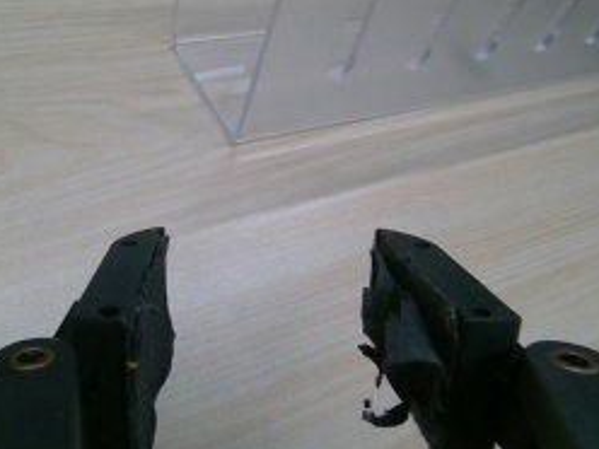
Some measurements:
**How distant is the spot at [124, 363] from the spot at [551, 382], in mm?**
55

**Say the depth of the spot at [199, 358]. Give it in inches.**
5.9

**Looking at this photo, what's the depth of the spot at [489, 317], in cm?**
7.8

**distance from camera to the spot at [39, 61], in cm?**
20.3

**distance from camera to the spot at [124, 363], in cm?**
7.1

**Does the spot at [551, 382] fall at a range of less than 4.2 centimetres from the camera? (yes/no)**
No.

